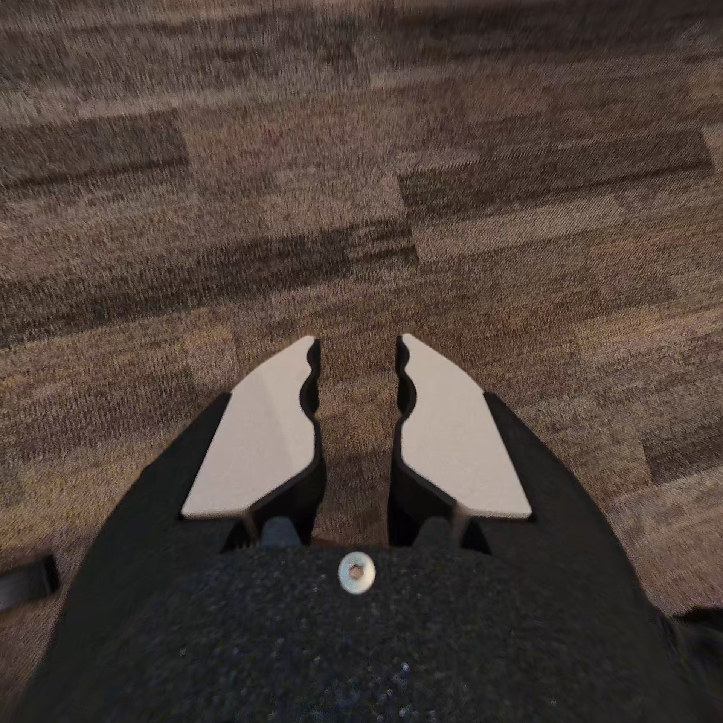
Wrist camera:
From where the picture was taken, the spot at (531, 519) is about 6.0 centimetres away.
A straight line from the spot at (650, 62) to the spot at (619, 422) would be 110.0 centimetres long.
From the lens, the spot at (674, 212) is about 90.5 centimetres away.
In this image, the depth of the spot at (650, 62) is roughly 92.8 centimetres.
